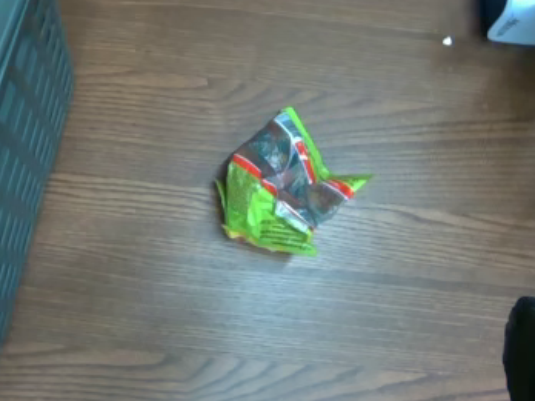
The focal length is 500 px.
Input: Give me the range from the camera to the pale green packet.
A. 110.3cm
B. 73.1cm
C. 48.4cm
Output: C.
Input: Give the lateral move that would center the gripper on the pale green packet.
A. 4.5cm to the left
B. 4.5cm to the right
Output: B.
